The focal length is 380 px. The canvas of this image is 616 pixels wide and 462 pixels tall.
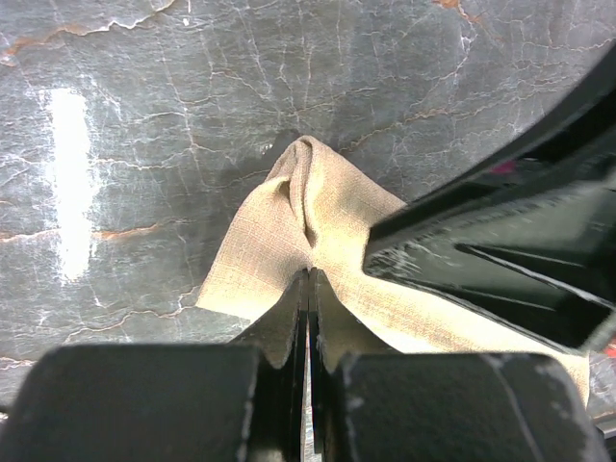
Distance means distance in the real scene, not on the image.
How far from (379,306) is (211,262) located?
83mm

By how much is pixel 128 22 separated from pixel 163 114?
3.2 centimetres

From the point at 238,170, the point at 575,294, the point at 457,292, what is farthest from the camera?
the point at 238,170

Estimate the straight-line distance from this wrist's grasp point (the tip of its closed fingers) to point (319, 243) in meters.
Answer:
0.02

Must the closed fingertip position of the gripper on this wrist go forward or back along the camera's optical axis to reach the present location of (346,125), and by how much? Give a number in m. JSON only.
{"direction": "forward", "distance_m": 0.025}

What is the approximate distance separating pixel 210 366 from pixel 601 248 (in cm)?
12.7

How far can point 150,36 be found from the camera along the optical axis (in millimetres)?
136

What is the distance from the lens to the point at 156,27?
0.446 feet

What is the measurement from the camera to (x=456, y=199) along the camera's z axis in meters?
0.14

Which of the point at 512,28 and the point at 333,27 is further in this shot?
the point at 512,28

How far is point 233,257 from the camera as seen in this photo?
5.77 inches

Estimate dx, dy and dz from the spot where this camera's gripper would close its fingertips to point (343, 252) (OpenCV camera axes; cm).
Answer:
(1.5, -1.0, 1.6)

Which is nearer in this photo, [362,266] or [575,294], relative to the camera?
[575,294]

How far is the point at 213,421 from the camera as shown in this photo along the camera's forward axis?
3.0 centimetres

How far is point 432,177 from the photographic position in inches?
7.92

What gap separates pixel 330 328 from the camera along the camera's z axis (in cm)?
9.0

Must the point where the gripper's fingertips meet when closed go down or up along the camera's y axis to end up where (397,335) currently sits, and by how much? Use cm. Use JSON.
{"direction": "down", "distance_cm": 3.4}

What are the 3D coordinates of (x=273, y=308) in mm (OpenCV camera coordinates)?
(-11, 21, 104)

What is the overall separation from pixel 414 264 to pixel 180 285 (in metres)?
0.10

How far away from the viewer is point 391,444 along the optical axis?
1.13 inches

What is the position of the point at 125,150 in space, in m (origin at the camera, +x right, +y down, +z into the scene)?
(-0.073, -0.032, 0.145)

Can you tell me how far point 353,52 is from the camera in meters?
0.17

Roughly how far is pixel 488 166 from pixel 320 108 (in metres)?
0.07

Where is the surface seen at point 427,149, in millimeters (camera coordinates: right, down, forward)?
(59, -43, 195)

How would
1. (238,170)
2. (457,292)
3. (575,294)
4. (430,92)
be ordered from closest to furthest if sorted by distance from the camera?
1. (575,294)
2. (457,292)
3. (238,170)
4. (430,92)

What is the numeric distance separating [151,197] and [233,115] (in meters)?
0.05
